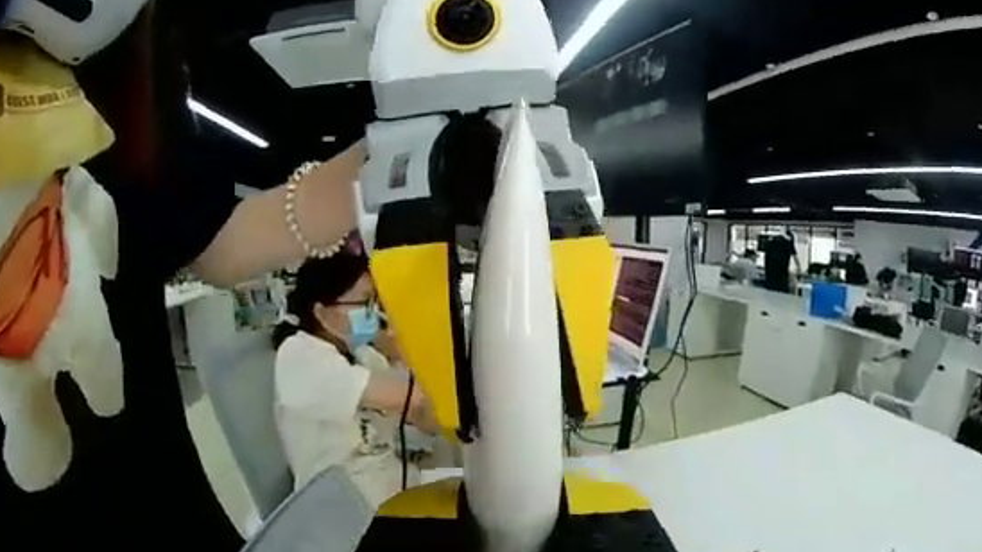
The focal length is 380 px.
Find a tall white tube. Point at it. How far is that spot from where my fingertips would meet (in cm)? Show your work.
Where the fingertips would meet: at (547, 466), depth ≈ 12.8 cm
Tall white tube: at (515, 454), depth ≈ 7.6 cm
Forward = object depth - fingertip depth = 7.6 - 12.8 = -5.2 cm
Right of the fingertips ≈ -1.1 cm
Down from the fingertips ≈ -2.5 cm
Distance = sqrt(forward^2 + right^2 + down^2) = sqrt((-5.2)^2 + (-1.1)^2 + (-2.5)^2) = 5.9 cm
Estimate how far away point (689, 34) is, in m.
0.467
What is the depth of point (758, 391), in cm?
252.9
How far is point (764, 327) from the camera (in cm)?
249.9
